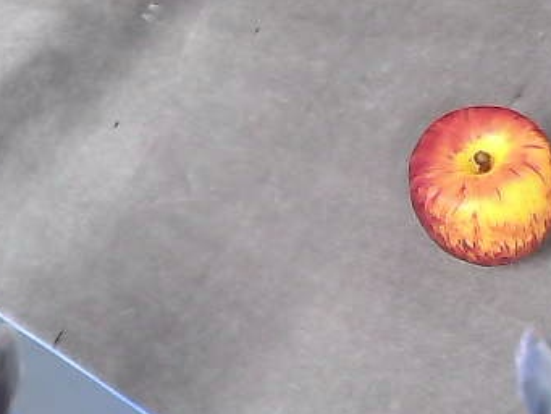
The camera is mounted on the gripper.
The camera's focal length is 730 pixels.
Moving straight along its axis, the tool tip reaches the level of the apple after 19 cm.
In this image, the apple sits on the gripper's right.
